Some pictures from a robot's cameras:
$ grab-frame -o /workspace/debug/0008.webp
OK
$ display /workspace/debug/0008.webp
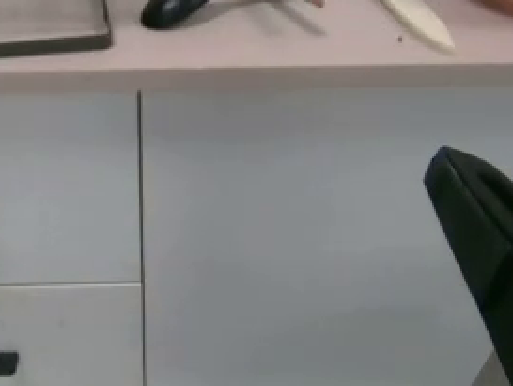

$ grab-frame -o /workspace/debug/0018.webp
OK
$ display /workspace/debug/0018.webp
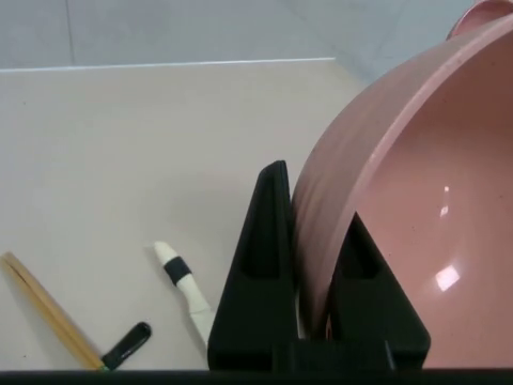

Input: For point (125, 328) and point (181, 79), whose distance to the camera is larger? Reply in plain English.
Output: Point (181, 79) is deeper.
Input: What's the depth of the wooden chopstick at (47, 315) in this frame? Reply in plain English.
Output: That's 325 mm.
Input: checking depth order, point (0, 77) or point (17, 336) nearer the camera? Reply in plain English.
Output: That would be point (17, 336).
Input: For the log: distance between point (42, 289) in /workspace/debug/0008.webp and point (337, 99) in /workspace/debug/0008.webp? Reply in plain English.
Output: I get 310 mm.
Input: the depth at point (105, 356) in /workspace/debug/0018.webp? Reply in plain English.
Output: It's 315 mm away.
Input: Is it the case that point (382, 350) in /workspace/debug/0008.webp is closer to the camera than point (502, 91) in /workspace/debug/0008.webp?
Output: Nope.
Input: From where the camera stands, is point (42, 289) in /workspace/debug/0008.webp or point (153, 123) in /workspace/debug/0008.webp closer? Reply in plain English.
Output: Point (153, 123) in /workspace/debug/0008.webp is closer.
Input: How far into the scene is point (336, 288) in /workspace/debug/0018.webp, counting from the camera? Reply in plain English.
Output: Looks like 72 mm.
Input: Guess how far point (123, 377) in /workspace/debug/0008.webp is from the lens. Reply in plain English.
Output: Maybe 653 mm.
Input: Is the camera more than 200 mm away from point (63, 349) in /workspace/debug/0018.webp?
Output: Yep.
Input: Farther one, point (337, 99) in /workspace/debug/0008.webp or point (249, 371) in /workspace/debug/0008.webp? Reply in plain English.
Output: It's point (249, 371) in /workspace/debug/0008.webp.
